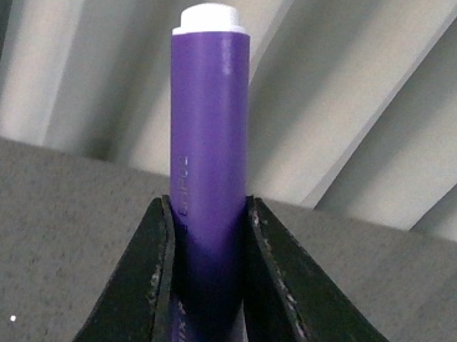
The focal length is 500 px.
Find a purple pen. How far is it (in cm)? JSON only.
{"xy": [209, 40], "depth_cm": 9.1}
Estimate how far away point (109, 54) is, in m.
0.408
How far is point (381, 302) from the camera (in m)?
0.427
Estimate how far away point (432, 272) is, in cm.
49.1
